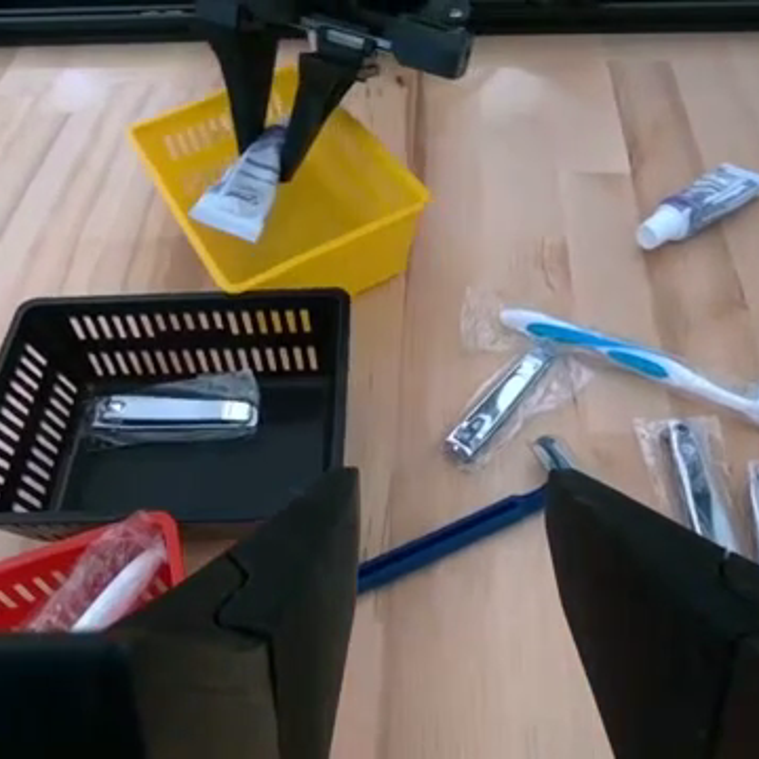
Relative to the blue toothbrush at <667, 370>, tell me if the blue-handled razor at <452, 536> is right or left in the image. Left
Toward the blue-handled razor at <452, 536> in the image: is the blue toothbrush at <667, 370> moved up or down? Down
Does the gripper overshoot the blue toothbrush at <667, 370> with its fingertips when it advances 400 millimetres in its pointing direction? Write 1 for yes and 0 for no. 1
